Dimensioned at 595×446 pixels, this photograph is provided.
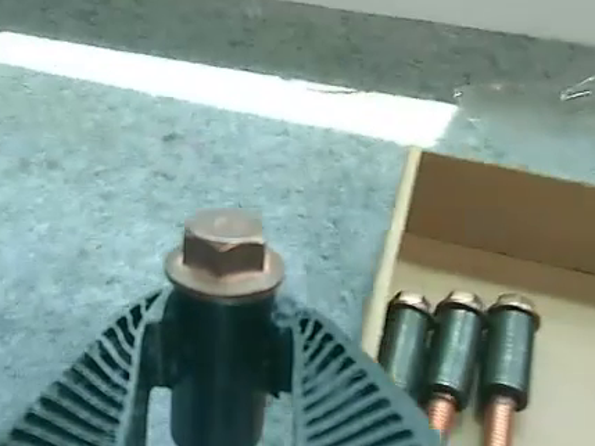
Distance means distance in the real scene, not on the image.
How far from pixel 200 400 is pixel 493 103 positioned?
0.318 m

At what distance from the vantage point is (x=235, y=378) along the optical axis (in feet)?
0.360

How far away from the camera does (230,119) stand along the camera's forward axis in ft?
1.155

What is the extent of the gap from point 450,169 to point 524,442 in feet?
0.351

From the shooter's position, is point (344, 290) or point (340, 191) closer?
point (344, 290)

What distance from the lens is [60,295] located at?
0.258m

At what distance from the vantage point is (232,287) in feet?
0.335

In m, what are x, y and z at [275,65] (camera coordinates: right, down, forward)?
(-0.014, -0.101, 0.395)

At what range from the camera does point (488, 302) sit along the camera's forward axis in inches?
10.79

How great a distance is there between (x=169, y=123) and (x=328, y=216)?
0.109m

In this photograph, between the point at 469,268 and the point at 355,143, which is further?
the point at 355,143

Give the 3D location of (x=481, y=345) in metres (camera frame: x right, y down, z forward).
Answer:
(0.070, 0.046, 0.247)

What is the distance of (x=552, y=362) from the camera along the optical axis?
10.12 inches

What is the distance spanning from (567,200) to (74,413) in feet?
0.759

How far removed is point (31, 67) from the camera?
372 millimetres

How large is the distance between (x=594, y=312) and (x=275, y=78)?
0.217m

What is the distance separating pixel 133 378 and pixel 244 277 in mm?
24

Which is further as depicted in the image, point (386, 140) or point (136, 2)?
point (136, 2)

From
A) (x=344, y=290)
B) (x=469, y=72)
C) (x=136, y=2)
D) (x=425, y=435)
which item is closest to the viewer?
(x=425, y=435)

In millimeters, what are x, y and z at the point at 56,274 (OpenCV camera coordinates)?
(-104, 23, 266)

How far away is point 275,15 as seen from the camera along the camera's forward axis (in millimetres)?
440

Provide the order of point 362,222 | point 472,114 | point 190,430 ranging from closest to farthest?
point 190,430
point 362,222
point 472,114

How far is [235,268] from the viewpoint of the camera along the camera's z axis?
10.3 cm
